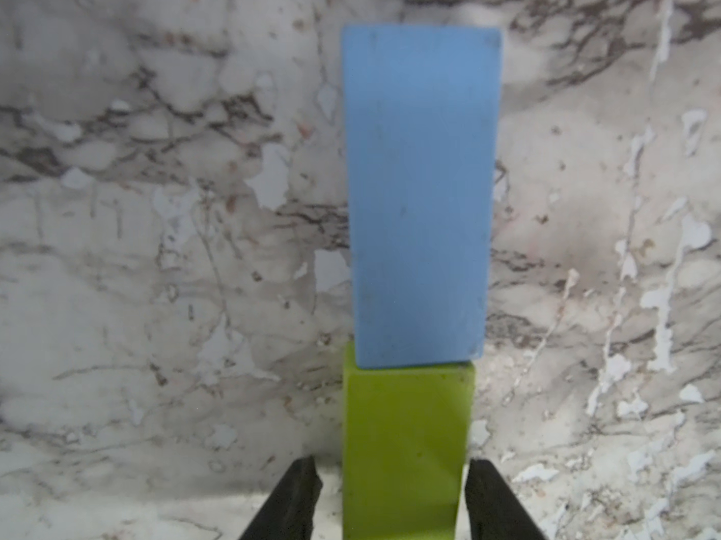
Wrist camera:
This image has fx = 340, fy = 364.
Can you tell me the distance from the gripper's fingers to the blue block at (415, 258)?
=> 6.1 centimetres
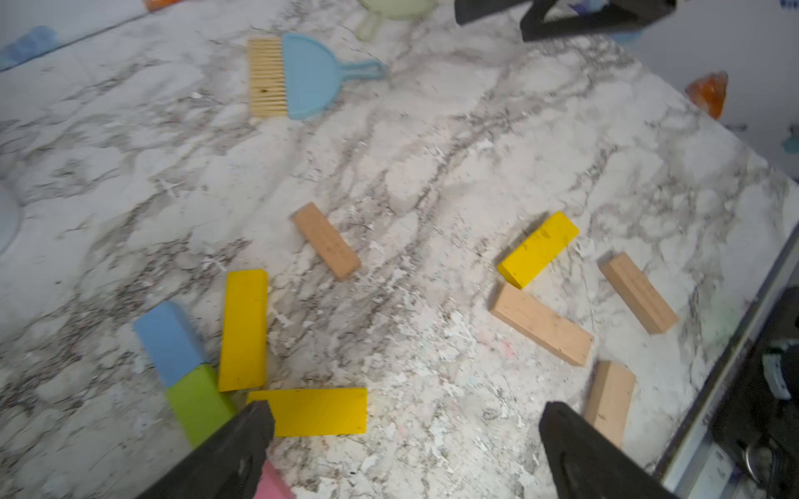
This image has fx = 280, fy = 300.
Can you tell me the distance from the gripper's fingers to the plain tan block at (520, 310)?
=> 19.3 centimetres
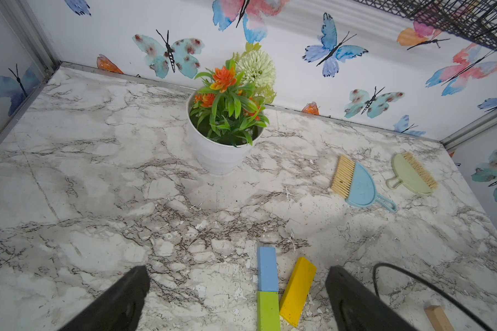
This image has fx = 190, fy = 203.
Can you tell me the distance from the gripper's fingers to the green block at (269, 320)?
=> 23.4 centimetres
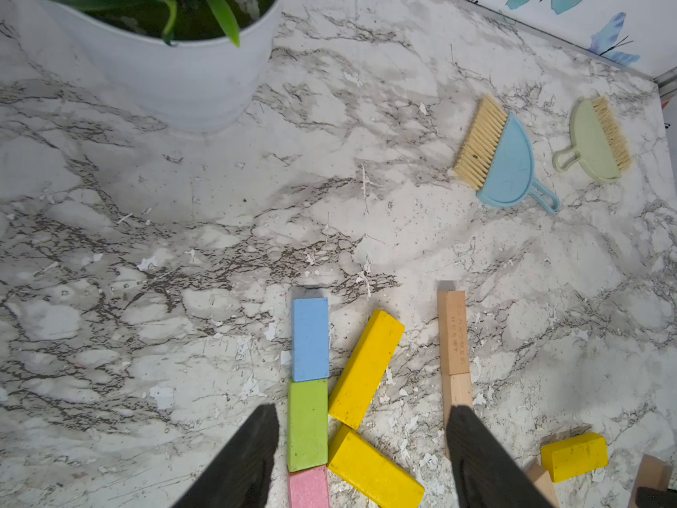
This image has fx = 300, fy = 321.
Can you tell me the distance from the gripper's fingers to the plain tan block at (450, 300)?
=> 21.6 centimetres
